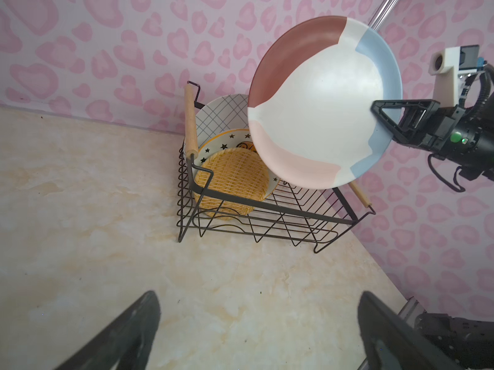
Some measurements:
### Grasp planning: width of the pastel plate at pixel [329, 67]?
8.2 inches

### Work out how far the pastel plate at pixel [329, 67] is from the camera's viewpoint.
13.0 inches

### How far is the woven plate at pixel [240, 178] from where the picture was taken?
19.2 inches

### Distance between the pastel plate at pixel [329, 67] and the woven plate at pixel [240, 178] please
10.7 inches

